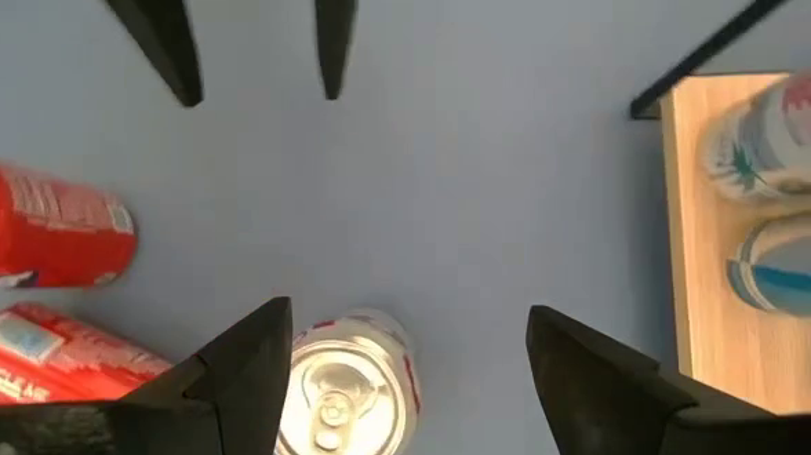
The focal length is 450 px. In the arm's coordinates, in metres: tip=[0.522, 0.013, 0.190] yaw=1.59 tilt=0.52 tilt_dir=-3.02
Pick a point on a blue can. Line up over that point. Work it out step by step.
Blue can: pixel (770, 266)
Spot straight below the gripper: (403, 322)
Error right in the picture ≈ 0.176 m
Error up in the picture ≈ 0.029 m
Picture right, in the arm's axes = (cos(yaw), sin(yaw)) = (cos(1.59), sin(1.59)) = (-0.019, 1.000)
Picture up, in the arm's axes = (-sin(yaw), cos(yaw)) = (-1.000, -0.019)
Move = error right × picture right + error up × picture up = 0.176 × (-0.019, 1.000) + 0.029 × (-1.000, -0.019) = (-0.032, 0.175) m
Target = tip + move = (0.522, 0.013) + (-0.032, 0.175) = (0.490, 0.188) m
Distance to move = √((-0.032)² + 0.175²) = 0.178 m
Already lined up (within 0.02 m)? 0.178 ≥ 0.02, so no
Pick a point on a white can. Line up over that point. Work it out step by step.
White can: pixel (757, 138)
Spot straight below the gripper: (403, 322)
Error right in the picture ≈ 0.162 m
Error up in the picture ≈ 0.086 m
Picture right, in the arm's axes = (cos(yaw), sin(yaw)) = (cos(1.59), sin(1.59)) = (-0.019, 1.000)
Picture up, in the arm's axes = (-sin(yaw), cos(yaw)) = (-1.000, -0.019)
Move = error right × picture right + error up × picture up = 0.162 × (-0.019, 1.000) + 0.086 × (-1.000, -0.019) = (-0.089, 0.160) m
Target = tip + move = (0.522, 0.013) + (-0.089, 0.160) = (0.433, 0.173) m
Distance to move = √((-0.089)² + 0.160²) = 0.183 m
Already lined up (within 0.02 m)? 0.183 ≥ 0.02, so no
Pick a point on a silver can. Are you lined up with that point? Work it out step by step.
Silver can: pixel (352, 406)
Spot straight below the gripper: (403, 322)
Error right in the picture ≈ -0.022 m
Error up in the picture ≈ -0.031 m
Picture right, in the arm's axes = (cos(yaw), sin(yaw)) = (cos(1.59), sin(1.59)) = (-0.019, 1.000)
Picture up, in the arm's axes = (-sin(yaw), cos(yaw)) = (-1.000, -0.019)
Move = error right × picture right + error up × picture up = -0.022 × (-0.019, 1.000) + (-0.031) × (-1.000, -0.019) = (0.031, -0.021) m
Target = tip + move = (0.522, 0.013) + (0.031, -0.021) = (0.553, -0.008) m
Distance to move = √(0.031² + (-0.021)²) = 0.037 m
Lined up (within 0.02 m)? 0.037 ≥ 0.02, so no
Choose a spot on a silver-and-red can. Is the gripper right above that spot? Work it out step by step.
Silver-and-red can: pixel (28, 229)
Spot straight below the gripper: (403, 322)
Error right in the picture ≈ -0.177 m
Error up in the picture ≈ 0.042 m
Picture right, in the arm's axes = (cos(yaw), sin(yaw)) = (cos(1.59), sin(1.59)) = (-0.019, 1.000)
Picture up, in the arm's axes = (-sin(yaw), cos(yaw)) = (-1.000, -0.019)
Move = error right × picture right + error up × picture up = -0.177 × (-0.019, 1.000) + 0.042 × (-1.000, -0.019) = (-0.039, -0.178) m
Target = tip + move = (0.522, 0.013) + (-0.039, -0.178) = (0.483, -0.165) m
Distance to move = √((-0.039)² + (-0.178)²) = 0.182 m
Lined up (within 0.02 m)? 0.182 ≥ 0.02, so no
